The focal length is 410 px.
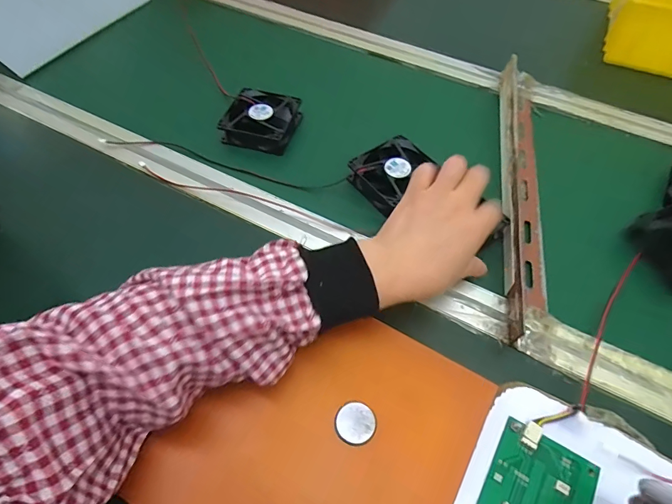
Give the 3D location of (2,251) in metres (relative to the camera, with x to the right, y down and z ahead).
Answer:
(-0.353, 0.000, 0.431)

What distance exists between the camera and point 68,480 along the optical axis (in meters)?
0.200

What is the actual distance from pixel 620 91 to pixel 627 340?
0.467m

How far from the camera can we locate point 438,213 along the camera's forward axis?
0.314 metres

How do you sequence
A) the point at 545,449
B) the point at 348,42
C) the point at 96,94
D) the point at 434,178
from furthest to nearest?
1. the point at 96,94
2. the point at 348,42
3. the point at 434,178
4. the point at 545,449

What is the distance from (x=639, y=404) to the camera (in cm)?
33.1

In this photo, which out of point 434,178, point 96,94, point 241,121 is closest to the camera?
point 434,178

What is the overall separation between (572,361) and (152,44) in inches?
30.83

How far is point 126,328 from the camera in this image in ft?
0.775

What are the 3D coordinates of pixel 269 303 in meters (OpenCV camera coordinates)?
(-0.044, 0.034, 0.274)

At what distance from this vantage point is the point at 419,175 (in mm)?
345

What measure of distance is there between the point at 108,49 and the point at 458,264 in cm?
67.0

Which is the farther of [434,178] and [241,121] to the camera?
[241,121]

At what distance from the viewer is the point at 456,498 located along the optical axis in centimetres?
27.4

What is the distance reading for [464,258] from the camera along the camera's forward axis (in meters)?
0.318

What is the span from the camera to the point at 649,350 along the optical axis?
0.374 m

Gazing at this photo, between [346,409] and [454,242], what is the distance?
14.7cm

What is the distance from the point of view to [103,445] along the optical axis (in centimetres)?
22.8

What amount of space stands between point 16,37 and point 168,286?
77.8cm

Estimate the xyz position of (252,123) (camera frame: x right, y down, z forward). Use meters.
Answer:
(-0.099, -0.154, 0.486)

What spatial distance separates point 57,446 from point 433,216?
271mm

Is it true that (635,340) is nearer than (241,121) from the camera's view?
Yes

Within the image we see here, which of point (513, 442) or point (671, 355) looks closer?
point (513, 442)
